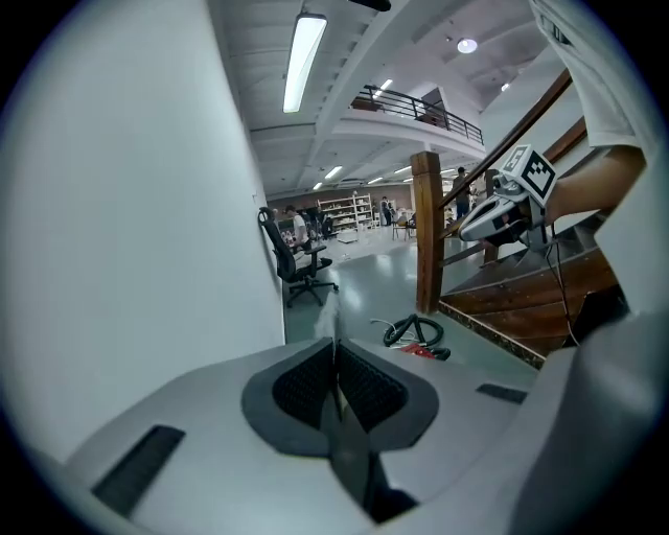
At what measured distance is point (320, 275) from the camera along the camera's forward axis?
256.3 cm

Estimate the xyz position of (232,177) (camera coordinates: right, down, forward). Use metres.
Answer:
(-0.609, -0.519, 0.784)

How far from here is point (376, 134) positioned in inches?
97.09

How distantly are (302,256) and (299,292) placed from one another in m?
0.44

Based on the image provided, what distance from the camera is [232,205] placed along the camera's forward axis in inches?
28.50

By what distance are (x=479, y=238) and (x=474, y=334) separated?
1.20 m

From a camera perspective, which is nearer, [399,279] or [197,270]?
[197,270]

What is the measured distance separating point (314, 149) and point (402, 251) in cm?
283.4

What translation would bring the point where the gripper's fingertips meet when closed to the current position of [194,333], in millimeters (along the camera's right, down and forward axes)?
(-287, 89, 130)

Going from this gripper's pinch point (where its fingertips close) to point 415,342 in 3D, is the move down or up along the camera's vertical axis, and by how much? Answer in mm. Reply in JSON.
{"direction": "down", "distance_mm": 510}

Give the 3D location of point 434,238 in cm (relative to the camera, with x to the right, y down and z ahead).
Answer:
(71.1, -17.4, 100.2)

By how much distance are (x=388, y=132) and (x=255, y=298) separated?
142.03 inches

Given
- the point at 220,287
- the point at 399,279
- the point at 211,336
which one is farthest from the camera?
the point at 399,279

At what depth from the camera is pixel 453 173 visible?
394.7 cm

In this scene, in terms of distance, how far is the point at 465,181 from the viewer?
691 mm

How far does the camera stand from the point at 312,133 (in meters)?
2.25

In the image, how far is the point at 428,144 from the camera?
2.80 m

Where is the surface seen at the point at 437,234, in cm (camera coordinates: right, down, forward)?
(73.7, -20.5, 99.8)

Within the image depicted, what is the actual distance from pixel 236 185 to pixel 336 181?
4.33 m

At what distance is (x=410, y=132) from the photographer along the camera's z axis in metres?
2.60

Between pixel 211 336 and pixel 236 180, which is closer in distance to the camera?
pixel 211 336

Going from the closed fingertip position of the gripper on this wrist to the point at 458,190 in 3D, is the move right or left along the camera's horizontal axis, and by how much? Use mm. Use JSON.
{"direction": "right", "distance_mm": 744}

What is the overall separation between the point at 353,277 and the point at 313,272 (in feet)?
2.77

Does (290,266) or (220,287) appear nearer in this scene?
(220,287)

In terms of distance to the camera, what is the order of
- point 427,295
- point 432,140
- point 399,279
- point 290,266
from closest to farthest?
1. point 427,295
2. point 290,266
3. point 399,279
4. point 432,140

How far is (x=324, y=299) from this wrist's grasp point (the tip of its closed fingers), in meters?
1.76

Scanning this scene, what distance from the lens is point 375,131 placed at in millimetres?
2438
